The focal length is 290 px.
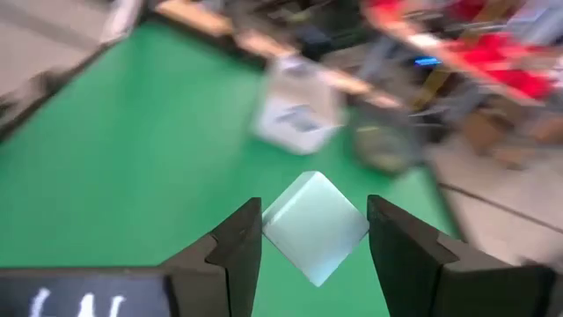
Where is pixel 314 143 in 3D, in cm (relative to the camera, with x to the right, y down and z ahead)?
(5.6, -2.7, 49.5)

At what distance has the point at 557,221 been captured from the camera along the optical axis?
8.149 feet

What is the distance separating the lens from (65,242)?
0.269 meters

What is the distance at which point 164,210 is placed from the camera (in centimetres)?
33.3

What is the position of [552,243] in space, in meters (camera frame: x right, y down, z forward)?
(2.156, 0.670, 2.240)

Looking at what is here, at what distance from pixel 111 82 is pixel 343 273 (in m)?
0.444

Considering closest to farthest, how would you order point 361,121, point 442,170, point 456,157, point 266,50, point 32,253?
point 32,253, point 361,121, point 266,50, point 442,170, point 456,157

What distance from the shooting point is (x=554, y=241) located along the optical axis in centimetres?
227.5

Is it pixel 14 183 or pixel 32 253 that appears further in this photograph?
pixel 14 183

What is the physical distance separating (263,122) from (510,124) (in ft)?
10.218

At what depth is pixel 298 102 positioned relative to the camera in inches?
24.95

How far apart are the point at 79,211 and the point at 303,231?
0.292 m

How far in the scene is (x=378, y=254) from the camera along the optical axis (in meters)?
0.089

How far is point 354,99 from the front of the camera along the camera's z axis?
0.712 metres

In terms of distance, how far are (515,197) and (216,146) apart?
2992 millimetres

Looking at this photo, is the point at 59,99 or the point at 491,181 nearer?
the point at 59,99

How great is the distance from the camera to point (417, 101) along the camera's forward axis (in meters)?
2.865

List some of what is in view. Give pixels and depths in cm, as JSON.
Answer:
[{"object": "mint-green cube", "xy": [314, 228], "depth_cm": 10.2}]
